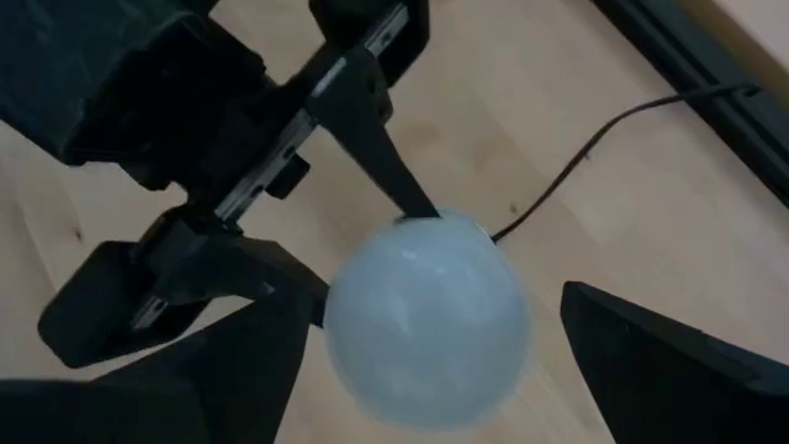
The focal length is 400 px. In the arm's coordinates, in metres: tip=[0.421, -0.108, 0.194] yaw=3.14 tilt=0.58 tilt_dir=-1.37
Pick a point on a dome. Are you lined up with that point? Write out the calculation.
Dome: at (425, 315)
Going straight down, the gripper lands at: (437, 293)
Offset right in the image ≈ -0.004 m
Offset up in the image ≈ -0.006 m
Image right, in the arm's axes = (cos(yaw), sin(yaw)) = (cos(3.14), sin(3.14)) = (-1.000, 0.002)
Image up, in the arm's axes = (-sin(yaw), cos(yaw)) = (-0.002, -1.000)
Move = offset right × image right + offset up × image up = -0.004 × (-1.000, 0.002) + (-0.006) × (-0.002, -1.000) = (0.004, 0.006) m
Goal = tip + move = (0.421, -0.108) + (0.004, 0.006) = (0.425, -0.102) m
Length of the move = √(0.004² + 0.006²) = 0.007 m
Lined up (within 0.02 m)? 0.007 < 0.02, so yes
